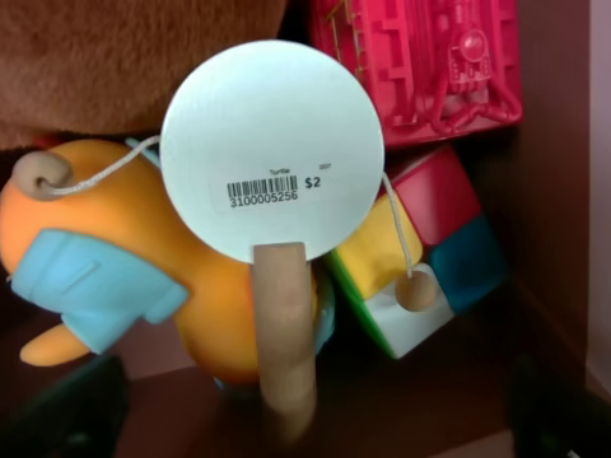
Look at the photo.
1. what's the side-to-side gap from the fingers to the brown plush at pixel 32,69
Round it.
Roughly 5 cm left for the brown plush at pixel 32,69.
